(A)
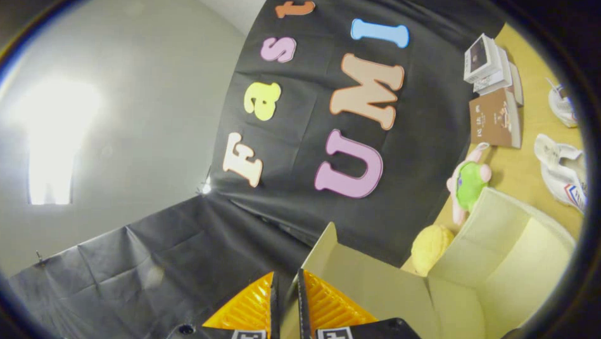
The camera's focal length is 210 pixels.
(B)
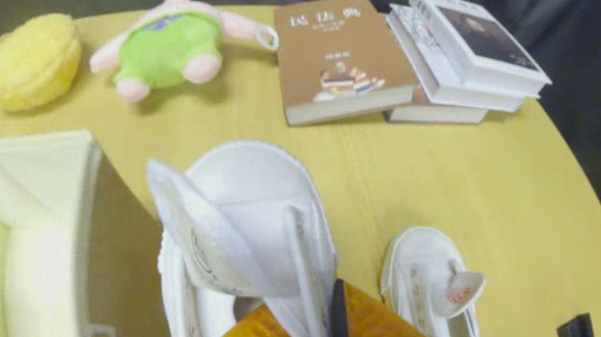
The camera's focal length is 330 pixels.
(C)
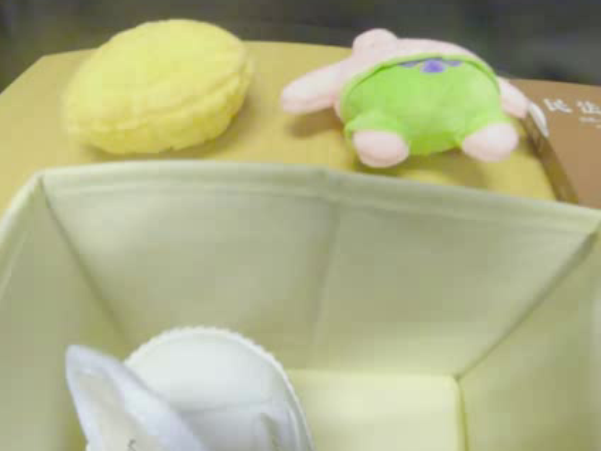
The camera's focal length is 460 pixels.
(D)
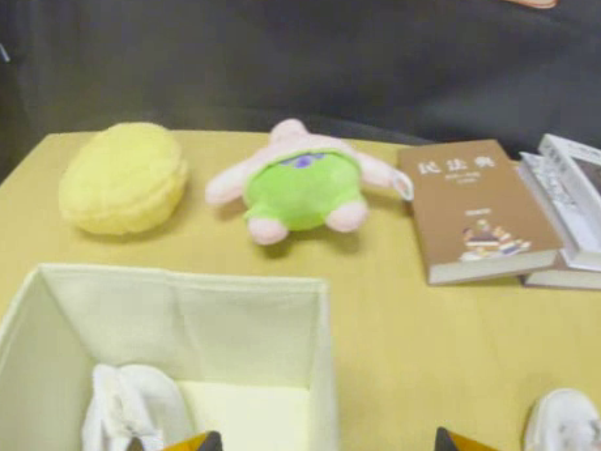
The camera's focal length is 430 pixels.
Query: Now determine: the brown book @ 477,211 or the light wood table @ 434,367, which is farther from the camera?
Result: brown book
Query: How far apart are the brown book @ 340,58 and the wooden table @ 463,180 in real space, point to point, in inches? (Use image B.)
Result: 9.9
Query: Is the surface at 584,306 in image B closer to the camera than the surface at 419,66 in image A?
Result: yes
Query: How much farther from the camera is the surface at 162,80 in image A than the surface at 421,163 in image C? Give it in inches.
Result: 22.0
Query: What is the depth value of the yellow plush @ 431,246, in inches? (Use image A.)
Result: 18.3
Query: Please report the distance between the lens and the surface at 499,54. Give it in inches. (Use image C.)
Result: 28.0
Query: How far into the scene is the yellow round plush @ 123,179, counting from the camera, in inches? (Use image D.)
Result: 18.7
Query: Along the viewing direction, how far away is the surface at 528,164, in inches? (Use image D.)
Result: 25.3
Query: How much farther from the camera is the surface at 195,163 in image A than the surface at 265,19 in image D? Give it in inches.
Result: 26.0
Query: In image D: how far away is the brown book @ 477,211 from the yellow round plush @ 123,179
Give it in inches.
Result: 17.3
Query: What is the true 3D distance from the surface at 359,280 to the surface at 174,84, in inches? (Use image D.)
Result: 23.9
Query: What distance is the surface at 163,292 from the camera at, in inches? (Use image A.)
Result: 21.6
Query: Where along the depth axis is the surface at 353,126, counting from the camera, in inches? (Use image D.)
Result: 34.5
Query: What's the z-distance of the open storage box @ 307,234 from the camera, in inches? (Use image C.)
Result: 6.3
